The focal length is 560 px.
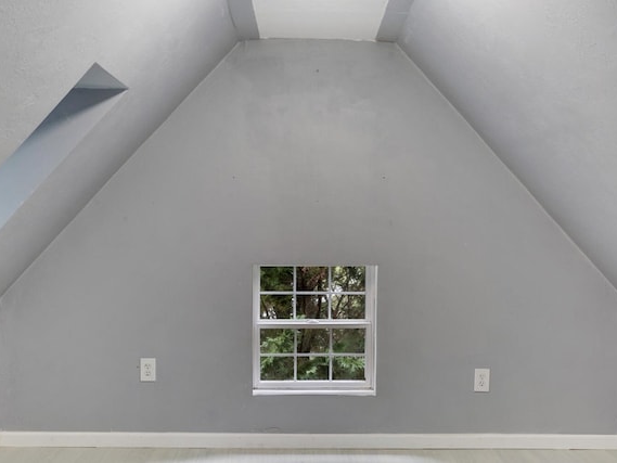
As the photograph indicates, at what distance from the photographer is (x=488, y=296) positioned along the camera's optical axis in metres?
3.14

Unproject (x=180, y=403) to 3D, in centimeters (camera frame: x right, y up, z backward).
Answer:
(-71, -95, -312)

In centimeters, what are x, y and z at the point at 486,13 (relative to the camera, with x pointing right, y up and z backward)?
(65, 80, -208)

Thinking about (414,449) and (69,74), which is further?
(414,449)

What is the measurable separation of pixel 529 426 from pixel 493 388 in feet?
0.96

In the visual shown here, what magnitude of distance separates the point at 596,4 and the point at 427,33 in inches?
45.6

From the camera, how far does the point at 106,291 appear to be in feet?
10.2

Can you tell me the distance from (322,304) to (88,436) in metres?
1.49

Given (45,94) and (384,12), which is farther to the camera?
(384,12)

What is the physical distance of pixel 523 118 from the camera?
2.51 meters

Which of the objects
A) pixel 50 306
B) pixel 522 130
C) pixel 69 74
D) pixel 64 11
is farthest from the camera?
pixel 50 306

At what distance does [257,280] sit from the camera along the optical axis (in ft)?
10.6

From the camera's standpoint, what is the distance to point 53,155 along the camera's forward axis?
232cm

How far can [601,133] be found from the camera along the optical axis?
2.09m

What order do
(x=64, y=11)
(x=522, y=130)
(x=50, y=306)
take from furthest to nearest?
(x=50, y=306)
(x=522, y=130)
(x=64, y=11)

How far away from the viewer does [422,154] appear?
123 inches

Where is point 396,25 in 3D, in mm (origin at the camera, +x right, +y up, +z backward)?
(443, 1040, -2857)

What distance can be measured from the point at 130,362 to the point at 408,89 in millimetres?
2152

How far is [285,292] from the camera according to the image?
329cm

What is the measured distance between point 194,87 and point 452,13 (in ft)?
4.69

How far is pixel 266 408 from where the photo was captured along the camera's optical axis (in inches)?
123

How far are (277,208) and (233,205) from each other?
9.4 inches

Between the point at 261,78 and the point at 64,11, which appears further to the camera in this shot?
the point at 261,78
